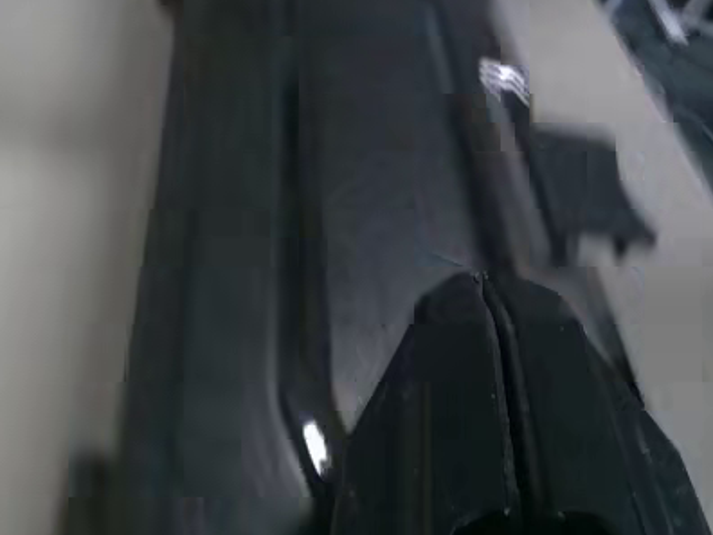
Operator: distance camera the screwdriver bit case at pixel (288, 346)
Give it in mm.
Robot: about 104 millimetres
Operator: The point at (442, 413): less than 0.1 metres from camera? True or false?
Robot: true
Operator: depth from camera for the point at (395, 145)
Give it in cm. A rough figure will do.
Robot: about 14 centimetres
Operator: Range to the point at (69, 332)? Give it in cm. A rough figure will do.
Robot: about 12 centimetres
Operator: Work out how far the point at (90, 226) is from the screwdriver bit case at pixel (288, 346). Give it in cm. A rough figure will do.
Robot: about 5 centimetres
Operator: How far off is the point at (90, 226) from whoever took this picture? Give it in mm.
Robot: about 134 millimetres
